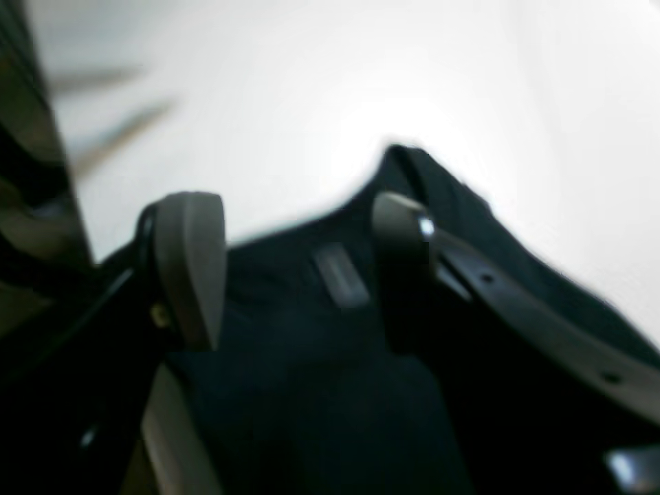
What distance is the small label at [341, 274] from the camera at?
Approximately 9.6 inches.
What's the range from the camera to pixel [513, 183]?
Approximately 11.5 inches.
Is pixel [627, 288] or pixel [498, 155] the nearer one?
Pixel [627, 288].
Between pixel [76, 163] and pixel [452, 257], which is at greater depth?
Pixel [76, 163].
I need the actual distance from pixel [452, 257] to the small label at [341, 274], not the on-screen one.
Approximately 6.4 inches.
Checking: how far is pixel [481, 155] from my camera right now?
Approximately 11.9 inches.
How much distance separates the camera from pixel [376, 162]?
Approximately 11.5 inches.
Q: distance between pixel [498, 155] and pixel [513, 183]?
Approximately 1.1 inches.
